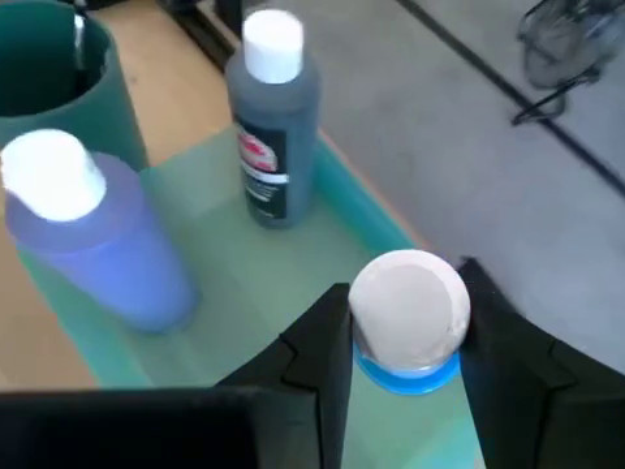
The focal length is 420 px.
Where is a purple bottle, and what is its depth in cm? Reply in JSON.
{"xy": [98, 248], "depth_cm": 16.7}
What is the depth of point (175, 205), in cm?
32.5
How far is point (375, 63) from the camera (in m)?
1.611
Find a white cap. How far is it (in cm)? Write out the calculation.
Location: (408, 306)
Edges: (393, 252), (430, 366)
Span in pixels = √((430 - 393)² + (366 - 252)²) = 120 px
Actual span ≈ 2.5 cm
Distance = focal length × actual span / span in pixels = 420 × 2.5 / 120 = 8.8 cm
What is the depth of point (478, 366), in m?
0.087
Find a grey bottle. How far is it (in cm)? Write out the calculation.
Location: (274, 133)
Edges: (235, 124), (318, 111)
Span in pixels = √((318 - 235)² + (124 - 111)²) = 84 px
Actual span ≈ 4.5 cm
Distance = focal length × actual span / span in pixels = 420 × 4.5 / 84 = 22.5 cm
